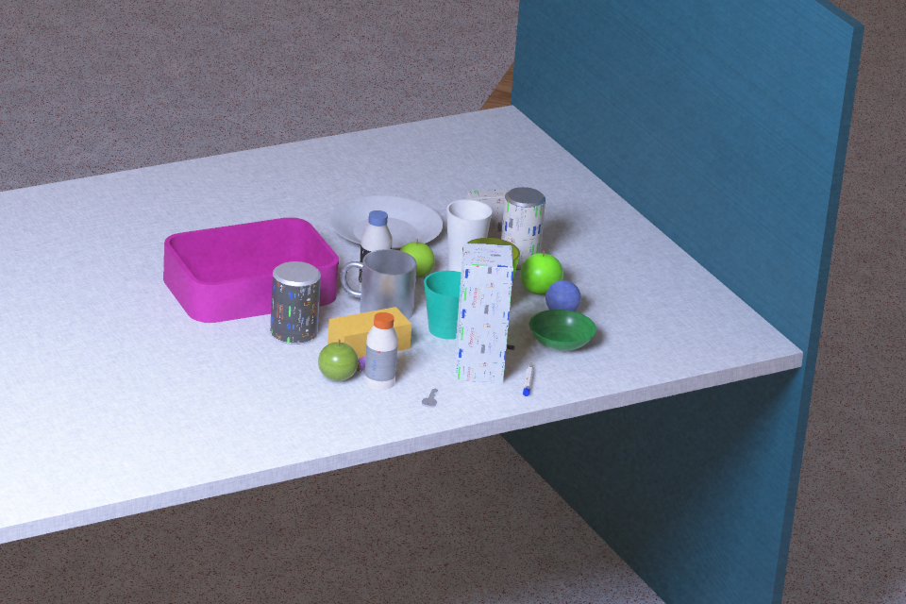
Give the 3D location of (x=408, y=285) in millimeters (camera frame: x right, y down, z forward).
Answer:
(-70, -26, 4968)

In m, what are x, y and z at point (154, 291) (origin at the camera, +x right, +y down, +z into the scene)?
(-0.472, -0.017, 5.029)

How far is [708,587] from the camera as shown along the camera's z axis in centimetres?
540.3

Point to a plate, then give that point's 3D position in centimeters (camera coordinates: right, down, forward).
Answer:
(399, 224), at (-8.8, -12.9, 527.7)

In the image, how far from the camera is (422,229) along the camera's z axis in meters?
5.26

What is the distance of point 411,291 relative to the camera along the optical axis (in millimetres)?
4981

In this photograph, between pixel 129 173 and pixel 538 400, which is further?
pixel 129 173

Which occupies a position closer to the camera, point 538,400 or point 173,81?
point 538,400

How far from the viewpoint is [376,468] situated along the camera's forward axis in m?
5.87

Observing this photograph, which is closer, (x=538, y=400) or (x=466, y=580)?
(x=538, y=400)

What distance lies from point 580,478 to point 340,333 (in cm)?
99.8

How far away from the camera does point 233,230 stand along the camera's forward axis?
5094 millimetres

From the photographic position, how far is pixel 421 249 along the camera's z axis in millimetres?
5099

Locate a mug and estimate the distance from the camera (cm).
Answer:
(384, 281), 495.1 cm

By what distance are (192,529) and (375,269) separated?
2.758 ft

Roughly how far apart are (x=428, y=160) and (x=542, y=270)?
50.7 cm

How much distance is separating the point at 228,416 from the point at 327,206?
70.4 cm

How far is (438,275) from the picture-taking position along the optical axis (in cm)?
497.6

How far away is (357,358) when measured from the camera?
4814 mm
